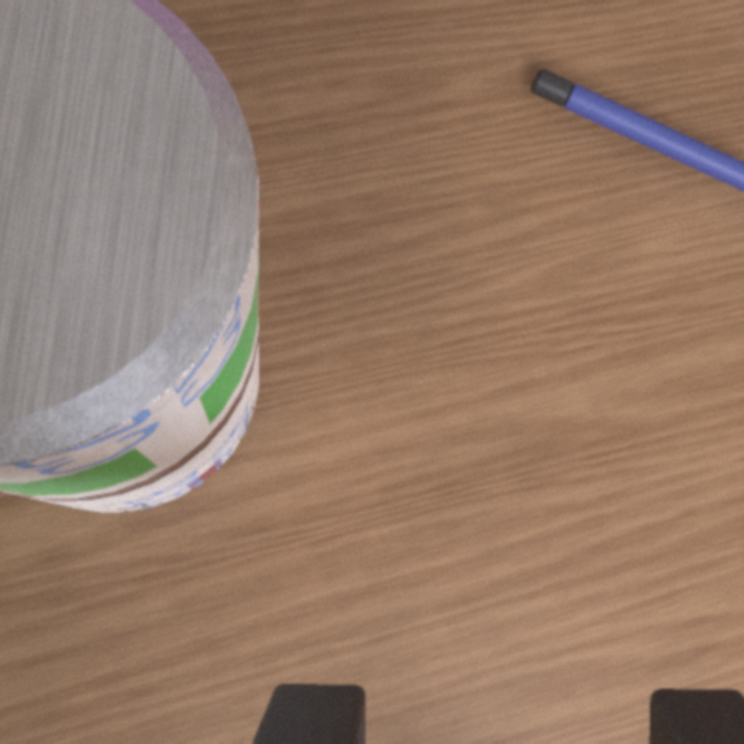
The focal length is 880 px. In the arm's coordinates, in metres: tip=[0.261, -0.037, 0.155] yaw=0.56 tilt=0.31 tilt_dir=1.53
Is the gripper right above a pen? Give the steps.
Pen: pixel (693, 152)
Going straight down, the gripper lands at: (397, 643)
Error right in the picture ≈ 0.082 m
Error up in the picture ≈ 0.134 m
Picture right, in the arm's axes = (cos(yaw), sin(yaw)) = (cos(0.56), sin(0.56)) = (0.847, 0.531)
Picture up, in the arm's axes = (-sin(yaw), cos(yaw)) = (-0.531, 0.847)
Move = error right × picture right + error up × picture up = 0.082 × (0.847, 0.531) + 0.134 × (-0.531, 0.847) = (-0.002, 0.157) m
Target = tip + move = (0.261, -0.037) + (-0.002, 0.157) = (0.259, 0.120) m
Distance to move = √((-0.002)² + 0.157²) = 0.157 m
Lined up (within 0.02 m)? 0.157 ≥ 0.02, so no
